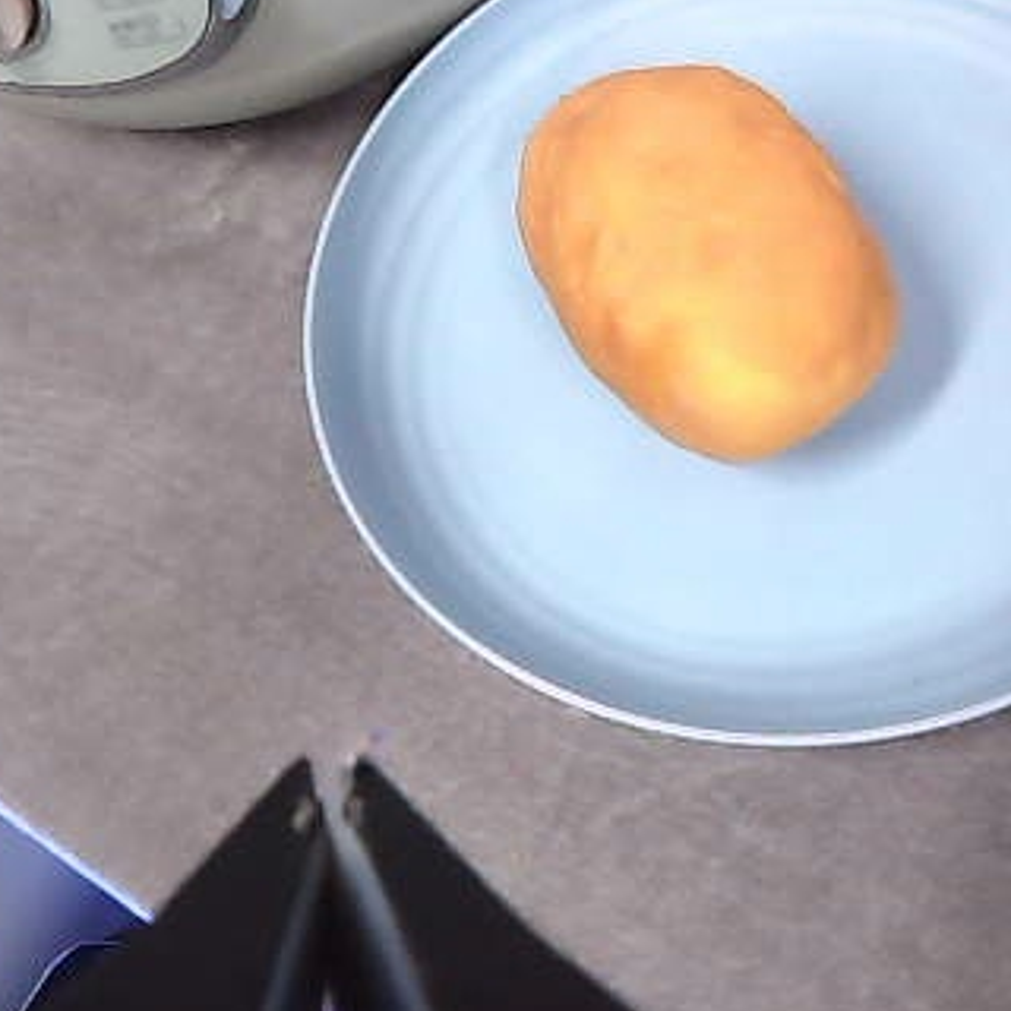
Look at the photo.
(1) Could you estimate how far the orange-brown potato is from the camera in mm? Format: JSON
Solution: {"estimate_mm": 265}
(2) Please estimate the real-world length of the orange-brown potato, taking its longest visible dimension. Answer in mm. Format: JSON
Solution: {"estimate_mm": 85}
(3) Judging by the image, how wide do you think the orange-brown potato is in mm? Format: JSON
Solution: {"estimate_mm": 58}
